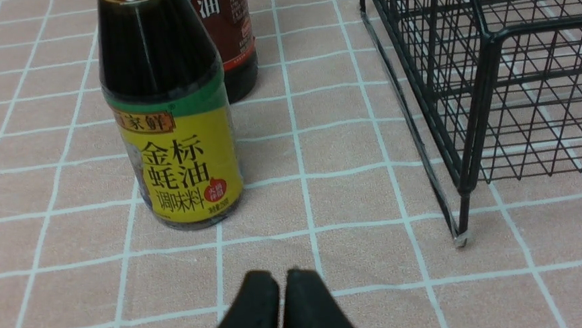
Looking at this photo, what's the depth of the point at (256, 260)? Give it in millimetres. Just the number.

304

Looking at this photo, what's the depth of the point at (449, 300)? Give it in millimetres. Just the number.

279

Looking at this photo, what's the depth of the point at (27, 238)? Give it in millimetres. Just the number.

329

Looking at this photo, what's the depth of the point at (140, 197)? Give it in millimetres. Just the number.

345

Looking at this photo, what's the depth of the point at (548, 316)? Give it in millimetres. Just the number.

269

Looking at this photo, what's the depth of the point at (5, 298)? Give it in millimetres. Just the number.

300

